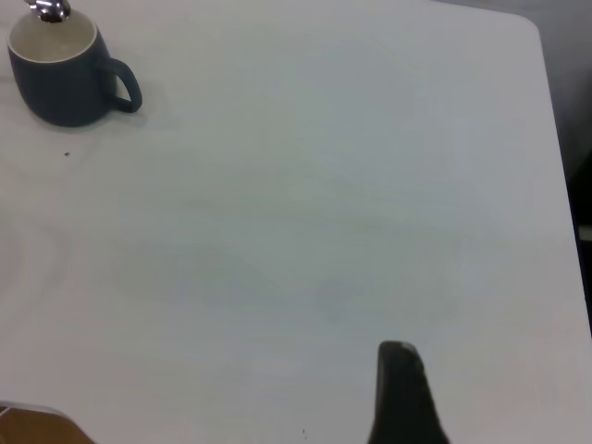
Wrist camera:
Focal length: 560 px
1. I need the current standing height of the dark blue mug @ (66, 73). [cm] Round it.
9
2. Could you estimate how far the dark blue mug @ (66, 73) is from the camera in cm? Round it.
52
